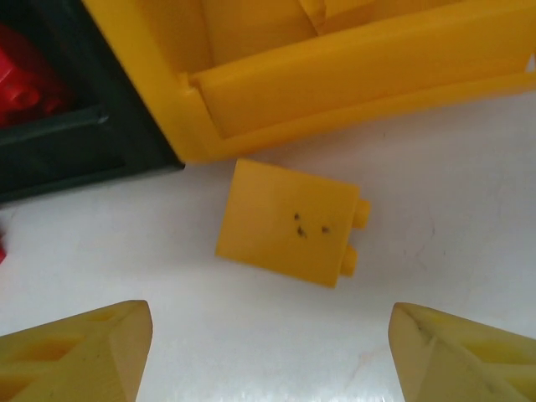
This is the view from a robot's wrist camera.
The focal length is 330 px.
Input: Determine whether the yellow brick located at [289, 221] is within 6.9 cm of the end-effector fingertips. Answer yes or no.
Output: Yes
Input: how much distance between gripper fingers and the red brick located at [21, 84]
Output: Approx. 118 mm
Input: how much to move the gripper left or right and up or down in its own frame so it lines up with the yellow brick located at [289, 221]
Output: Right 5 mm; up 22 mm
